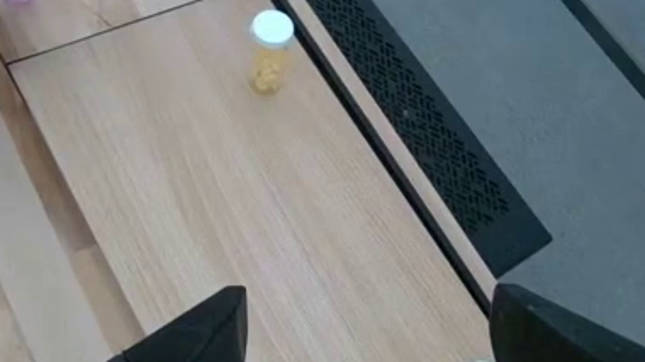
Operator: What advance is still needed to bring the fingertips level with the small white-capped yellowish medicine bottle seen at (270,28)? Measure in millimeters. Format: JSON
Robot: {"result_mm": 279}
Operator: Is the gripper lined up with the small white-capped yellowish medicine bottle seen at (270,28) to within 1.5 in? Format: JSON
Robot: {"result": false}
